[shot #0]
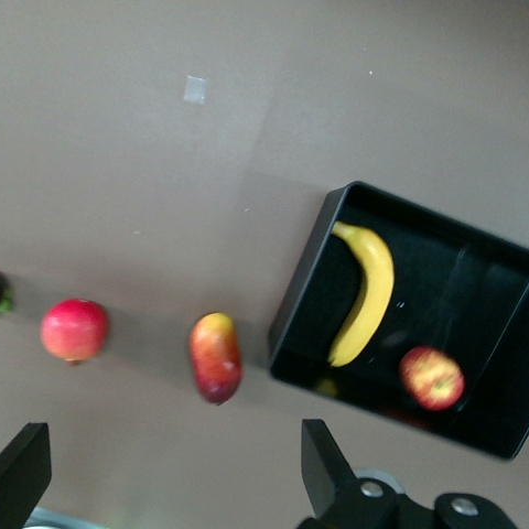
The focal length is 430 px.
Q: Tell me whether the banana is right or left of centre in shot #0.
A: right
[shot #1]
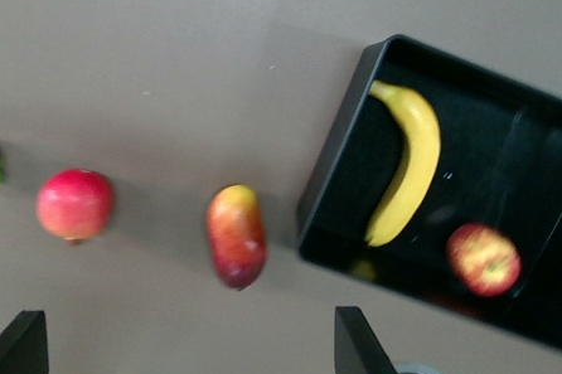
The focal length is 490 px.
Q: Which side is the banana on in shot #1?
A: right
